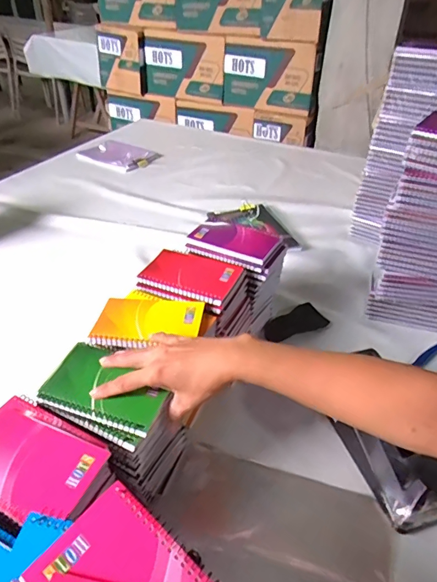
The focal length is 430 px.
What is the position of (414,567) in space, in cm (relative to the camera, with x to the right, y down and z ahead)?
(21.0, 29.7, 45.7)

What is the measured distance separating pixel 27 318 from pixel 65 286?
10.4 centimetres

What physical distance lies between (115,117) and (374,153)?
167.9cm

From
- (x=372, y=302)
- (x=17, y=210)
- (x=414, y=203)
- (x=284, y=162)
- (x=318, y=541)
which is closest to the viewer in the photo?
(x=318, y=541)

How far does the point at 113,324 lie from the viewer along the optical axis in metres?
0.532

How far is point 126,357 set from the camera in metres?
0.462

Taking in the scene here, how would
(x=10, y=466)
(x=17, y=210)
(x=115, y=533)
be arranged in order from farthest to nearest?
1. (x=17, y=210)
2. (x=10, y=466)
3. (x=115, y=533)

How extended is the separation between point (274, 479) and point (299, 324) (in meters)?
0.282

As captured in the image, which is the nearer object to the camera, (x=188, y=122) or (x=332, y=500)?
(x=332, y=500)

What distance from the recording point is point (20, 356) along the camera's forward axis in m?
0.699

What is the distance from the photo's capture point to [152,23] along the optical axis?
184.9 cm

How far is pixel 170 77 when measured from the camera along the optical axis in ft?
6.400

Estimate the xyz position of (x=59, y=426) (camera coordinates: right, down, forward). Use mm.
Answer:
(-161, 137, 432)

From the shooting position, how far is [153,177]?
116.4 centimetres

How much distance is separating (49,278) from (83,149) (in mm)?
601

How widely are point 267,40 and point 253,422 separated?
5.356 feet

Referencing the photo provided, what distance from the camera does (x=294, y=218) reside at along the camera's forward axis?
3.351ft

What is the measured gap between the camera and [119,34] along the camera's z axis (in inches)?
73.76

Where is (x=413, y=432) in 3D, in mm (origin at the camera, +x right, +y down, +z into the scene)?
(159, 115, 347)

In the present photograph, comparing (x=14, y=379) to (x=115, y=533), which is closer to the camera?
(x=115, y=533)

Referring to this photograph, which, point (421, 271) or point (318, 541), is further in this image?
point (421, 271)

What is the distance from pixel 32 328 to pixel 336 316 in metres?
0.541

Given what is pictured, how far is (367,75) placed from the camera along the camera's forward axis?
1621 mm
